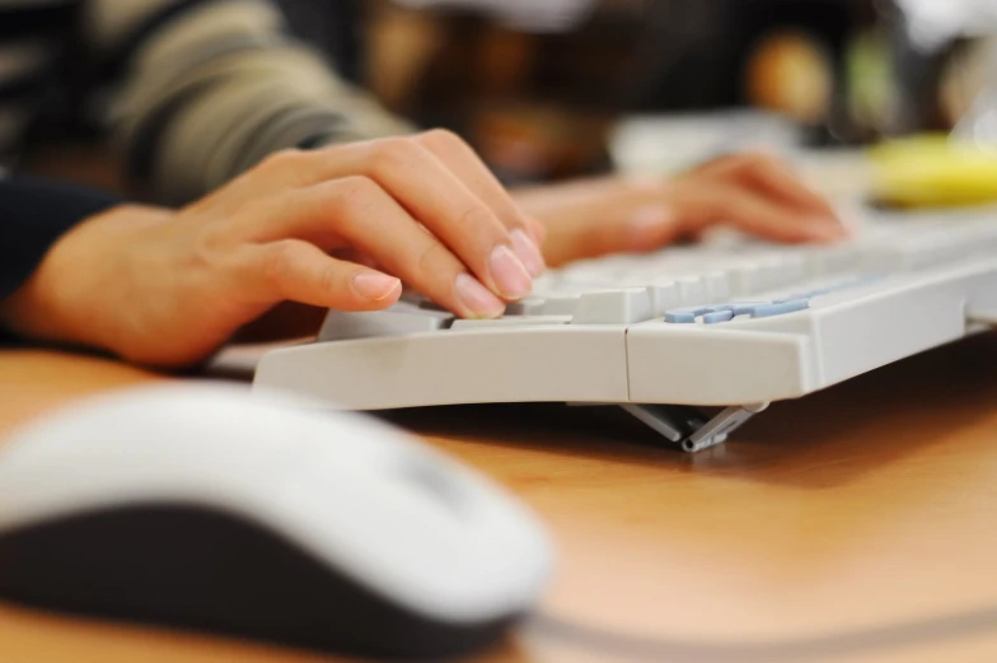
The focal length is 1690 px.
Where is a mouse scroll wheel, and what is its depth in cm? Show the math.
Pixel: (434, 482)
Endpoints: (405, 462), (464, 509)
Size in the image = √((464 - 405)² + (509 - 462)²) = 75 px
Actual size ≈ 1.3 cm
Depth = focal length × actual size / size in the image = 1690 × 1.3 / 75 = 29.3 cm
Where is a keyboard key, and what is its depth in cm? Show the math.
Pixel: (384, 322)
Endpoints: (319, 331), (453, 316)
Size in the image = √((453 - 319)² + (331 - 316)²) = 135 px
Actual size ≈ 3.2 cm
Depth = focal length × actual size / size in the image = 1690 × 3.2 / 135 = 40.1 cm
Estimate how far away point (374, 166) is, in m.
0.416
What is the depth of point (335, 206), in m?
0.409
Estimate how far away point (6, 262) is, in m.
0.475
